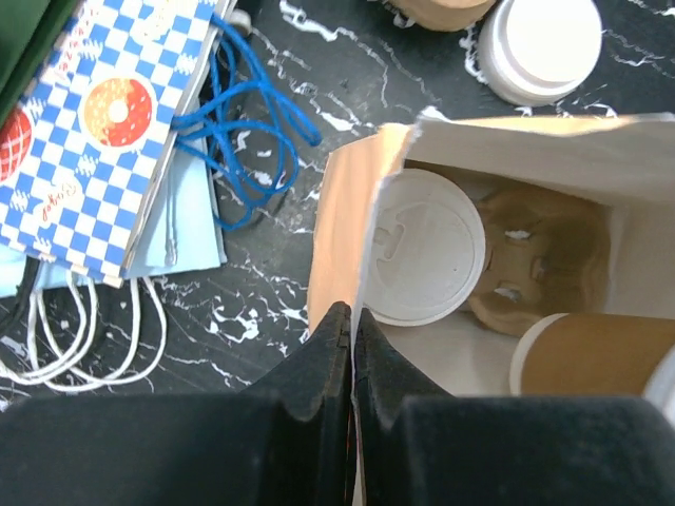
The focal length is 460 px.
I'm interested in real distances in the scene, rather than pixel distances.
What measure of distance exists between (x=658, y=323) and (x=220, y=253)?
0.958 ft

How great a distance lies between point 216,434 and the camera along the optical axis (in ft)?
0.105

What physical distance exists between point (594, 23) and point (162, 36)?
0.313 meters

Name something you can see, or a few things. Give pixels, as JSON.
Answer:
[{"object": "paper bag", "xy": [342, 227]}]

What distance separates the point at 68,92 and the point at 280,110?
0.468 feet

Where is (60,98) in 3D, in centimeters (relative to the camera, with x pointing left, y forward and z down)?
(17.5, 29.5, -9.8)

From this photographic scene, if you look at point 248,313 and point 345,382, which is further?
point 248,313

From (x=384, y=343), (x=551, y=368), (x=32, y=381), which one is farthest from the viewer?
(x=32, y=381)

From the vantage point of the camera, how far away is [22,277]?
1.082ft

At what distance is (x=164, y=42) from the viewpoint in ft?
0.964

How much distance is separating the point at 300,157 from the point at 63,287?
0.214 m

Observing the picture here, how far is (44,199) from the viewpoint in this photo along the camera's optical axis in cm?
29.4

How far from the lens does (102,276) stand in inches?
11.83

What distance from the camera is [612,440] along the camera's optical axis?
0.100 feet

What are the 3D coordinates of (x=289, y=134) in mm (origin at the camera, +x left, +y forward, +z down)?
(38, 371, -96)

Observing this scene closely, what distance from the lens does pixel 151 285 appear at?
358mm

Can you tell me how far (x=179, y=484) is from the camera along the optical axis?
30mm

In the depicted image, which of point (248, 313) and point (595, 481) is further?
point (248, 313)
